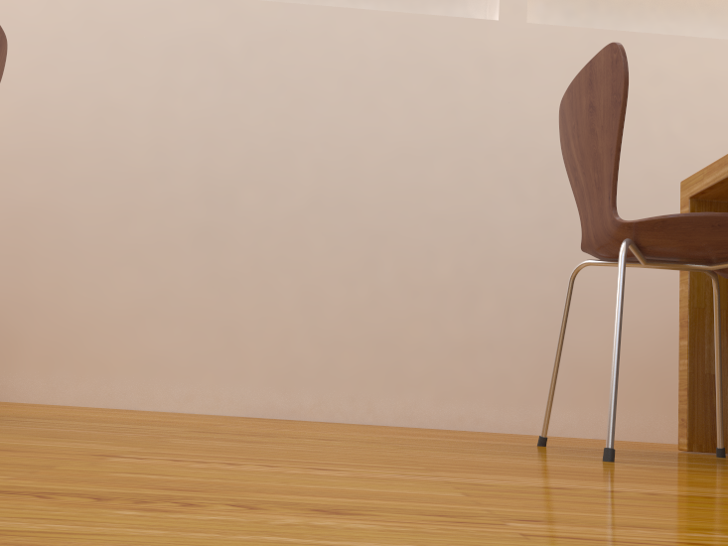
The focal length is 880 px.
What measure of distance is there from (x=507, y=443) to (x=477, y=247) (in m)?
0.85

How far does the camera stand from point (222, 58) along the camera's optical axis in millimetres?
2555

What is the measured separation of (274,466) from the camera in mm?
862

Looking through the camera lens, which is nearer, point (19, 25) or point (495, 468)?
point (495, 468)

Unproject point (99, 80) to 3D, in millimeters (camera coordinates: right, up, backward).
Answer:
(-759, 552, -2528)

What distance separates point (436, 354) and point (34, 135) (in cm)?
130

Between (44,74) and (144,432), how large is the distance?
1.56m

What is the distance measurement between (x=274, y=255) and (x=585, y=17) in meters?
1.31

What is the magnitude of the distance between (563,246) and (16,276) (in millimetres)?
1539

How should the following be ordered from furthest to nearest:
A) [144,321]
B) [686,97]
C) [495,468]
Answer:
[686,97] → [144,321] → [495,468]

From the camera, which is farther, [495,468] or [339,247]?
[339,247]

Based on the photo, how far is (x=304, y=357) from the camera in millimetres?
2448

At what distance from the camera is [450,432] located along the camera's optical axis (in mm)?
2236

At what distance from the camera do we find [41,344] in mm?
2418

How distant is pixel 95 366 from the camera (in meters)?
2.42

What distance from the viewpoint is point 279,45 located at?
257cm

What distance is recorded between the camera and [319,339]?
8.06 ft

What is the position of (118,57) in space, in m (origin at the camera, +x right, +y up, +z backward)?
(-0.71, 0.62, -2.54)

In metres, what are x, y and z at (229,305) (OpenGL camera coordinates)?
(-0.37, -0.09, -2.46)

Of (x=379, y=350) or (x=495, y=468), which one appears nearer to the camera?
(x=495, y=468)

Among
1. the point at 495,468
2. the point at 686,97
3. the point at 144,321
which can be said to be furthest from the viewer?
the point at 686,97

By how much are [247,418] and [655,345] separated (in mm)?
1159

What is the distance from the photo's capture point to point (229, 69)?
255cm
